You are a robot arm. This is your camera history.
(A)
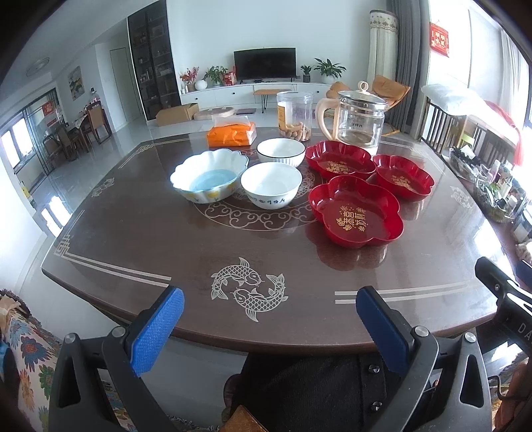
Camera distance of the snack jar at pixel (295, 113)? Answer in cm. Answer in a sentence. The distance between the lens and the snack jar at pixel (295, 113) is 54.6 cm.
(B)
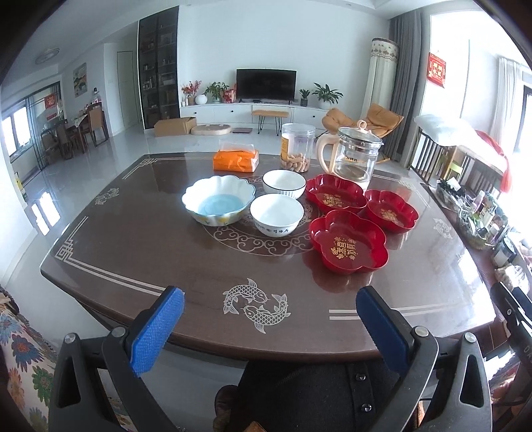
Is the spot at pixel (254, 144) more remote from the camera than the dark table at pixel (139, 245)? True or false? true
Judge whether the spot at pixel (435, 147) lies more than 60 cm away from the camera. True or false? true
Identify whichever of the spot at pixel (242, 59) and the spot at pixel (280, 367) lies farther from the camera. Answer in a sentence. Depth comparison of the spot at pixel (242, 59) and the spot at pixel (280, 367): the farther is the spot at pixel (242, 59).
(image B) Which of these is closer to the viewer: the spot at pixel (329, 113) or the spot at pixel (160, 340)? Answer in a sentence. Of the spot at pixel (160, 340) and the spot at pixel (329, 113), the one nearer the lens is the spot at pixel (160, 340).
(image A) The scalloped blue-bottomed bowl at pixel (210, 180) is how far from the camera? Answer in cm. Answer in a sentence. As far as I can tell, the scalloped blue-bottomed bowl at pixel (210, 180) is 46.3 cm from the camera.
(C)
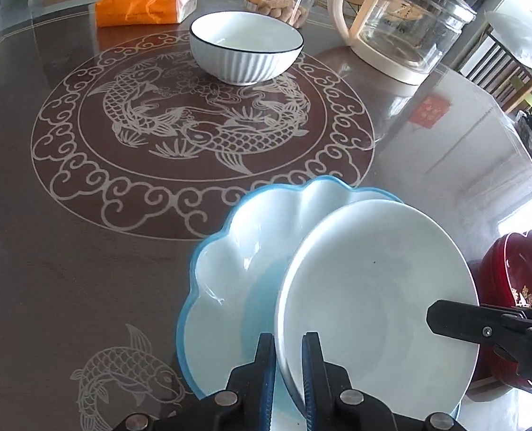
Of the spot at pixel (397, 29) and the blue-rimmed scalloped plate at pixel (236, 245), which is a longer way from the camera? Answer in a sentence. Of the spot at pixel (397, 29) and the blue-rimmed scalloped plate at pixel (236, 245), the one farther from the camera is the spot at pixel (397, 29).
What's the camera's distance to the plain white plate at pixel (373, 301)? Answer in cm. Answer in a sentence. In this image, the depth of the plain white plate at pixel (373, 301) is roughly 14.4 cm.
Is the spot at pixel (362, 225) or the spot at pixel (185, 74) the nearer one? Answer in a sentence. Between the spot at pixel (185, 74) and the spot at pixel (362, 225), the nearer to the camera turns out to be the spot at pixel (362, 225).
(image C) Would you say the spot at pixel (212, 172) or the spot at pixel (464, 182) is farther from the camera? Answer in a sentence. Comparing how far the spot at pixel (212, 172) and the spot at pixel (464, 182) are from the camera, the farther is the spot at pixel (464, 182).
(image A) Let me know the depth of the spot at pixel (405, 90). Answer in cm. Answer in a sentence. The spot at pixel (405, 90) sits 140.1 cm from the camera.
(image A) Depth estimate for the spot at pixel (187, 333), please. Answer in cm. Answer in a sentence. The estimated depth of the spot at pixel (187, 333) from the camera is 24.1 cm.
